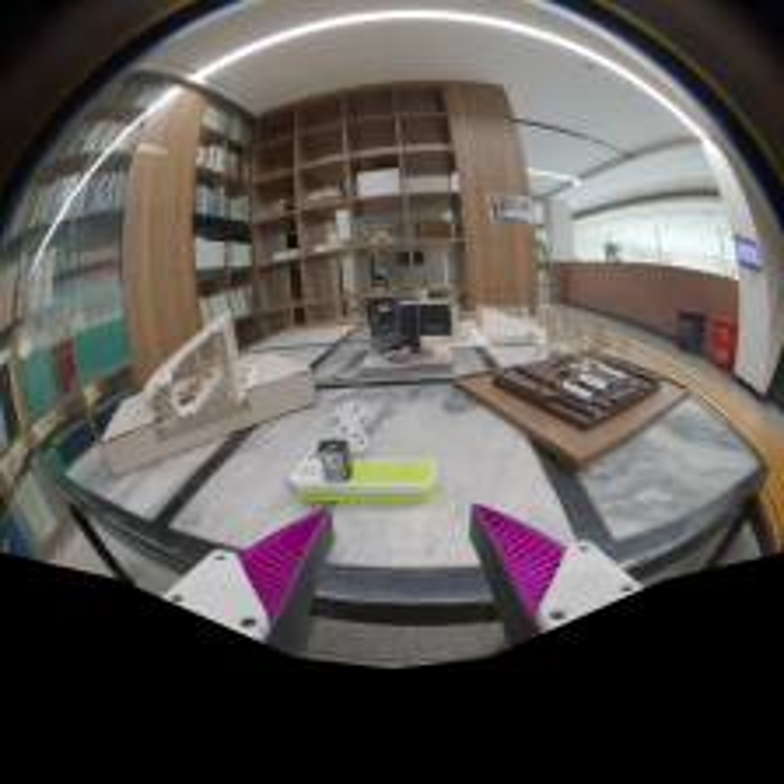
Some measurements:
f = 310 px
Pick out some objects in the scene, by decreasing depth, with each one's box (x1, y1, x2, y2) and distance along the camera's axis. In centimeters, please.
- wooden bookshelf: [252, 84, 536, 332], 279.9 cm
- wooden bookshelf: [192, 94, 262, 346], 209.3 cm
- white architectural model: [476, 304, 546, 346], 129.0 cm
- white coiled cable: [332, 399, 371, 455], 60.1 cm
- white architectural model: [102, 315, 315, 476], 57.2 cm
- brown architectural model: [494, 354, 662, 430], 54.1 cm
- green white power strip: [290, 455, 441, 504], 39.0 cm

